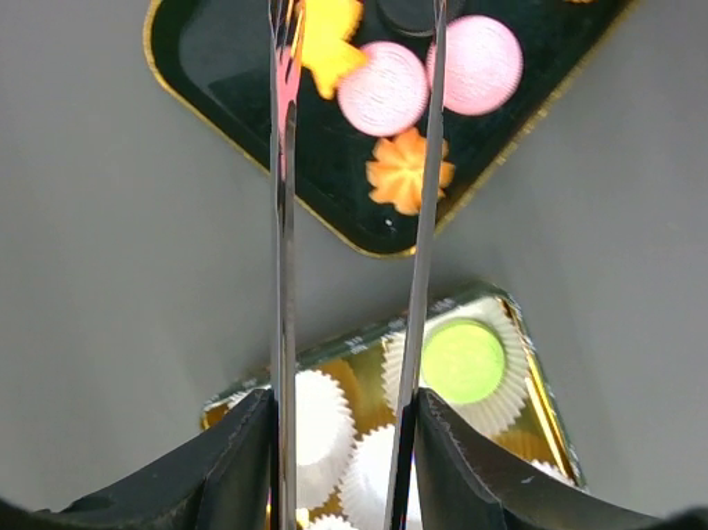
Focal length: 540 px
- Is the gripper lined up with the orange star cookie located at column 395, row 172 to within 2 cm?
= no
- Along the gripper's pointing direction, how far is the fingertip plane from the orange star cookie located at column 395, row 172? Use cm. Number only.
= 15.9
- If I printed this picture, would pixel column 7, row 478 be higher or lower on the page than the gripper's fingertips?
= lower
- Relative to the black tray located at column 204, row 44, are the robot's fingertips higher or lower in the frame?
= lower
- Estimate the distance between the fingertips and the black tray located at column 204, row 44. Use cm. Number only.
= 23.0
